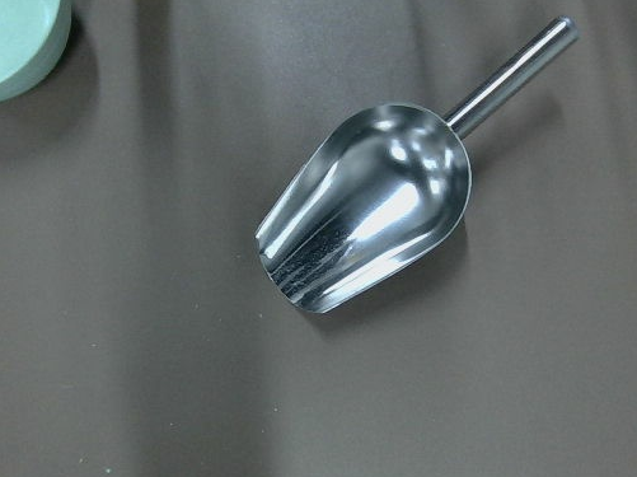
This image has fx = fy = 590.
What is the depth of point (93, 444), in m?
0.389
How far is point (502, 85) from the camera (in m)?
0.349
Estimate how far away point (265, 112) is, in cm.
40.8
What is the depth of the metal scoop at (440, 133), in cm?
35.8
